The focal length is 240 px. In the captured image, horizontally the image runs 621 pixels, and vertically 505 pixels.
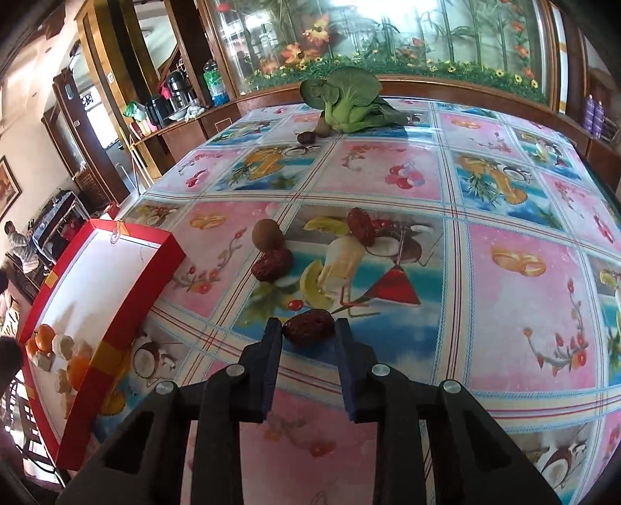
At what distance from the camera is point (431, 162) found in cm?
21.5

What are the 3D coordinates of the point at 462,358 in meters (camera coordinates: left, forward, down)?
(-0.080, 0.098, 0.050)

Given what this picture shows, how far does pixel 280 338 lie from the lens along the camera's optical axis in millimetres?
106

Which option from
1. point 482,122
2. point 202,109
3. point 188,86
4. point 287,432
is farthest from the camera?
point 188,86

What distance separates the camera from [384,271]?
0.144m

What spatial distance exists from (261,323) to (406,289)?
0.291 feet

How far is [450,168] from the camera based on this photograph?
20.4 cm

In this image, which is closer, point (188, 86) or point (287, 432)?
point (287, 432)

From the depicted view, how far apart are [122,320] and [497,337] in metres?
0.249

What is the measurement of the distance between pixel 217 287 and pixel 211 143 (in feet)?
1.176

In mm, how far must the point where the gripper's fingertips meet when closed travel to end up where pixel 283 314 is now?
20

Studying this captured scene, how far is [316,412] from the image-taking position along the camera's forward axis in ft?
0.326

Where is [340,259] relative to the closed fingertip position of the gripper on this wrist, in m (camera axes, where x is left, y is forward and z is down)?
(-0.020, 0.029, -0.038)

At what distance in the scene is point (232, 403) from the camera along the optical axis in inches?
2.47

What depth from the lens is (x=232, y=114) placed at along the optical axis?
44.78 inches

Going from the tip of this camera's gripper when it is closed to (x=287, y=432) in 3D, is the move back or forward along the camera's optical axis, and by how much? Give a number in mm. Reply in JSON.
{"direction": "back", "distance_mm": 35}

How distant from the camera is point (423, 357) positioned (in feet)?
0.344

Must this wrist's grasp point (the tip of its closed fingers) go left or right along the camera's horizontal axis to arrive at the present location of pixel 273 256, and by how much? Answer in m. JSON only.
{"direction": "left", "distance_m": 0.023}

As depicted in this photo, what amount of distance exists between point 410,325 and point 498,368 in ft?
0.193

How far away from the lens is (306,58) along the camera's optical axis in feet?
2.802

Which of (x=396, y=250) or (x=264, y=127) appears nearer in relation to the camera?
(x=396, y=250)

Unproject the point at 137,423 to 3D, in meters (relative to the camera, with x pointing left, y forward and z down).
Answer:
(0.053, 0.047, 0.050)

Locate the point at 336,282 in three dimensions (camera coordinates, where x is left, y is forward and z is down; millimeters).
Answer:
(-18, 147, 13)

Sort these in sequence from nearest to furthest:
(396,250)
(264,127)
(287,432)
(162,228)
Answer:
(287,432) → (396,250) → (162,228) → (264,127)

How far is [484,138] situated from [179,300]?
0.422 metres

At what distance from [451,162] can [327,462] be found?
0.920 feet

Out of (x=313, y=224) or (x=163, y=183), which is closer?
(x=313, y=224)
